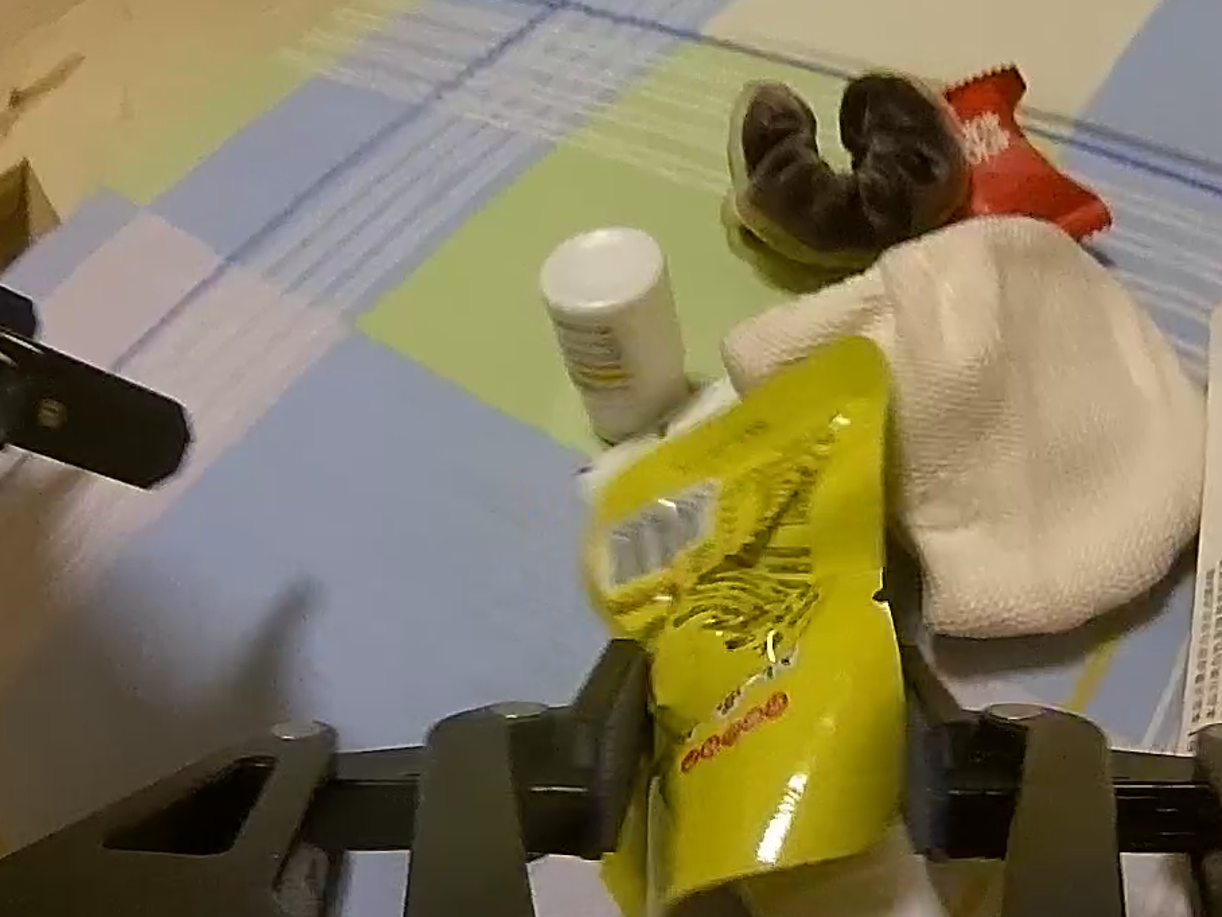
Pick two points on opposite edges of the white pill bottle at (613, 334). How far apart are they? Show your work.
True size ≈ 2.6 cm
Endpoints: (559, 350), (677, 316)
Size in the image = √((677 - 559)² + (350 - 316)²) = 123 px
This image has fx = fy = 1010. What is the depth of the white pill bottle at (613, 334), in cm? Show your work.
Distance from the camera = focal length × true size / size in the image = 1010 × 2.6 / 123 = 21.3 cm
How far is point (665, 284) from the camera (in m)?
0.207
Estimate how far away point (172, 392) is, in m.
0.266
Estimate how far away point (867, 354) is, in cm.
15.7
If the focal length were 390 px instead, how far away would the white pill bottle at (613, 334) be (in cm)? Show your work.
Distance from the camera = focal length × true size / size in the image = 390 × 2.6 / 123 = 8.2 cm
